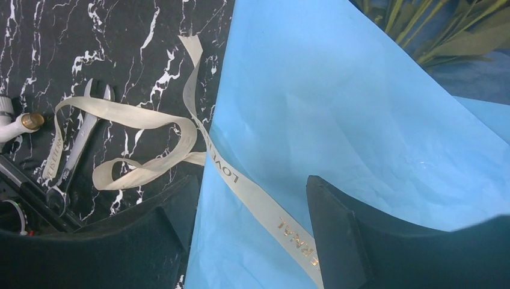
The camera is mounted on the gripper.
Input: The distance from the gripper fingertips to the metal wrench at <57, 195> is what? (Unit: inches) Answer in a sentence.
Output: From the fingertips, the distance to the metal wrench at <57, 195> comes to 14.5 inches.
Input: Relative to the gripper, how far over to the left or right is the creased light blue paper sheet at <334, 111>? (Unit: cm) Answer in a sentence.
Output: To be in line with the creased light blue paper sheet at <334, 111>, the fingertips should slide 6.3 centimeters right.
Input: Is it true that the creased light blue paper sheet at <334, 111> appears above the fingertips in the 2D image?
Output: Yes.
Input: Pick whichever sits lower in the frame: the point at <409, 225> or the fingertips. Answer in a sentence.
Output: In the frame, the point at <409, 225> appears lower than the fingertips.
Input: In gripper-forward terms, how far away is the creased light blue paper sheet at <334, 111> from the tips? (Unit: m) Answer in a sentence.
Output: Ignoring sideways offset, the creased light blue paper sheet at <334, 111> is ahead of the fingertips along the tool axis by 0.052 meters.
